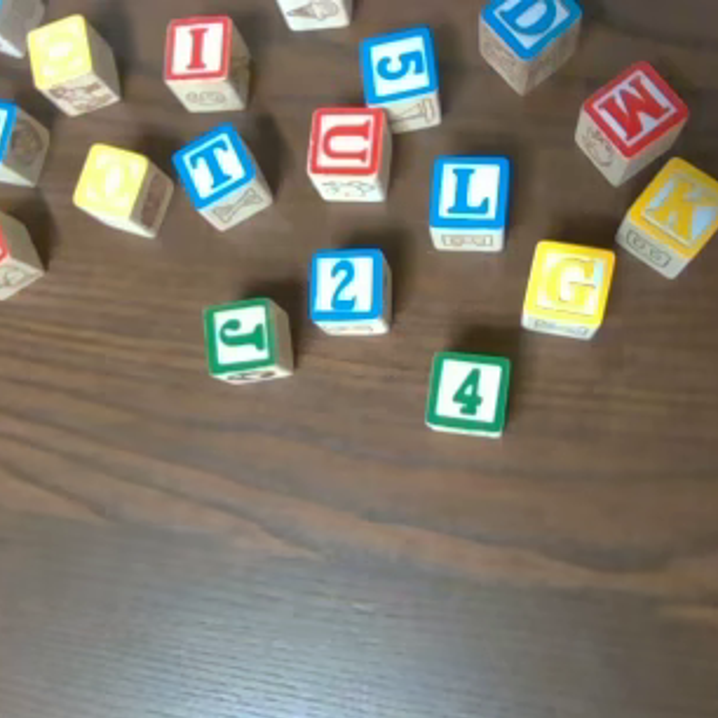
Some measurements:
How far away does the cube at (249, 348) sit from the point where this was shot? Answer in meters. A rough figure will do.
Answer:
0.32
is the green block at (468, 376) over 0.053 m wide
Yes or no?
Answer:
no
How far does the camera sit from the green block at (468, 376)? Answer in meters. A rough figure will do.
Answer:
0.30
